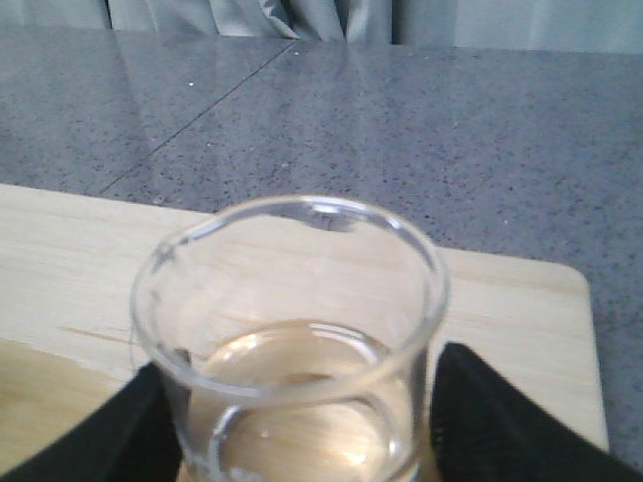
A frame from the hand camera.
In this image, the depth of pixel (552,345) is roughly 156 mm.
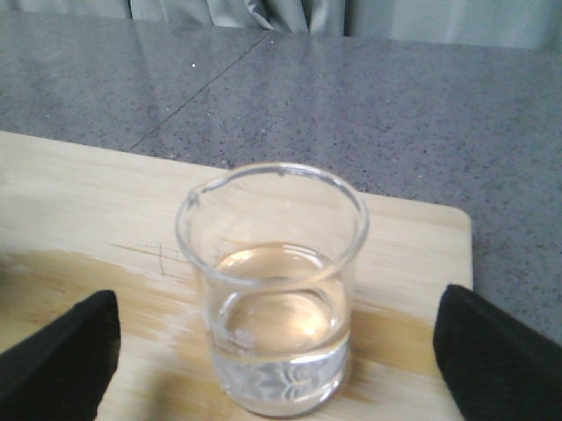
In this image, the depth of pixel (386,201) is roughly 214 mm.
